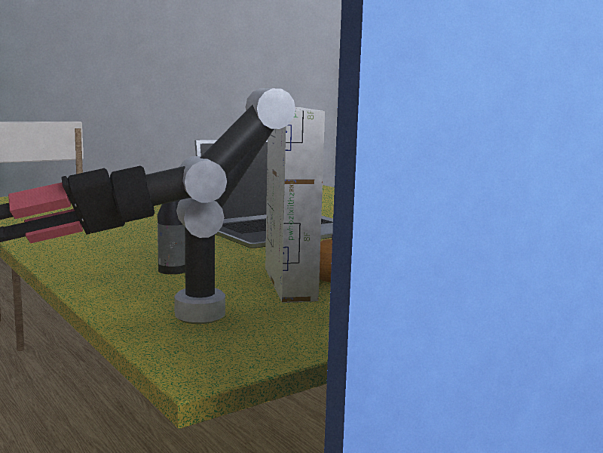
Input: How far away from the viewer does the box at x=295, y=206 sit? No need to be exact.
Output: 986 mm
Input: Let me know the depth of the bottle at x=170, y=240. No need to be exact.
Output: 1138 mm
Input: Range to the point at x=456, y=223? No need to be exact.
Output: 467 mm
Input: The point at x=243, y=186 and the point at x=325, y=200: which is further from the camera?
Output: the point at x=325, y=200
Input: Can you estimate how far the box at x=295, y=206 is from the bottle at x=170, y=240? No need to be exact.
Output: 273 mm
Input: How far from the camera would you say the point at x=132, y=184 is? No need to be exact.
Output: 821 mm
